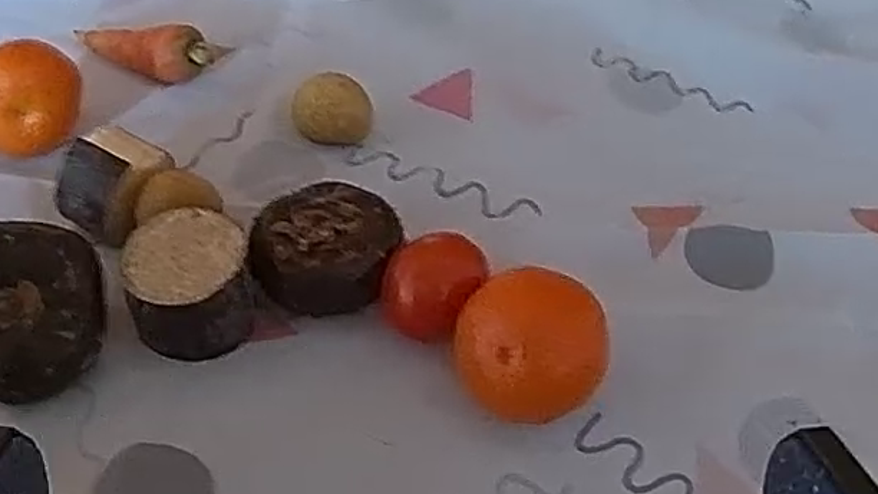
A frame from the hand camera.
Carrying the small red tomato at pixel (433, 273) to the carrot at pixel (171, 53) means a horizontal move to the left in the frame.
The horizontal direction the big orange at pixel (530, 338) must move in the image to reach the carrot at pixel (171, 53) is left.
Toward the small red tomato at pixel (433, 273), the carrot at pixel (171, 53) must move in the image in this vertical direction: down.
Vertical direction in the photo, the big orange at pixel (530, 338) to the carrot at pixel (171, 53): up.
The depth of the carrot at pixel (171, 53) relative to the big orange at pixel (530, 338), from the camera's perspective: farther.
